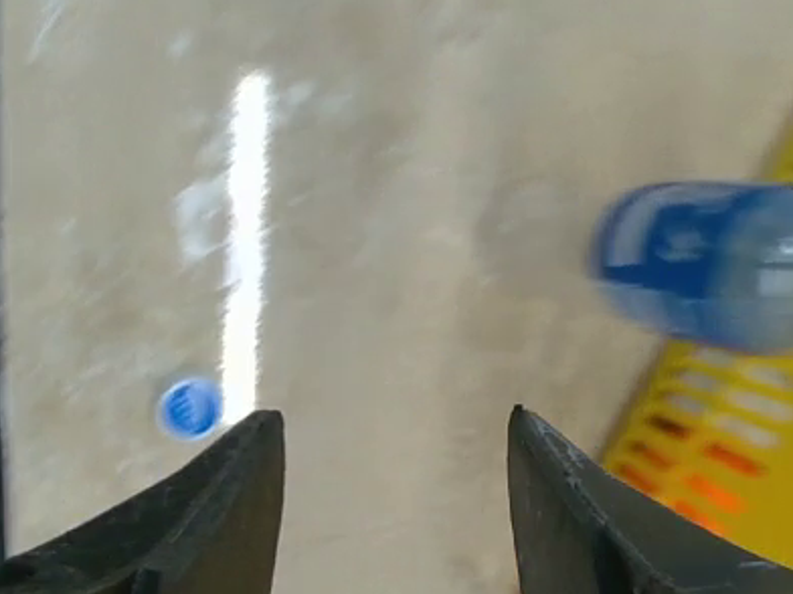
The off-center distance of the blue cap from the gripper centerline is nine centimetres left.
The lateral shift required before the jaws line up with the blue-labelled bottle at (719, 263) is eleven centimetres right.
